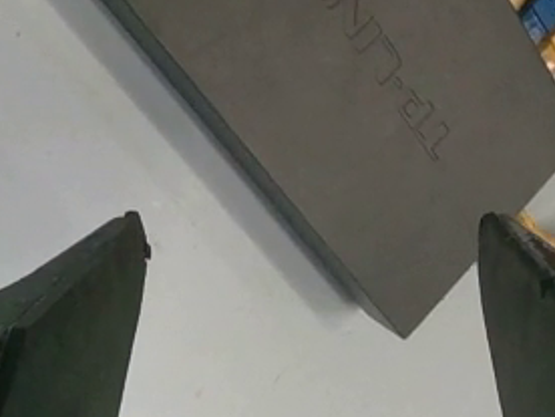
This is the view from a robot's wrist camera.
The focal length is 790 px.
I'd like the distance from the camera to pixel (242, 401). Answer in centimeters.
Roughly 26.5 centimeters.
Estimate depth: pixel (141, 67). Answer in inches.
Roughly 8.9 inches.
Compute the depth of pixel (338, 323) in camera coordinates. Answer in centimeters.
Roughly 28.0 centimeters.
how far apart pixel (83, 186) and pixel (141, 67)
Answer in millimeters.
Roughly 38 millimeters.
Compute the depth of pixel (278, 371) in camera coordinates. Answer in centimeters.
Roughly 27.1 centimeters.
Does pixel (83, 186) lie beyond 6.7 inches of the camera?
Yes.
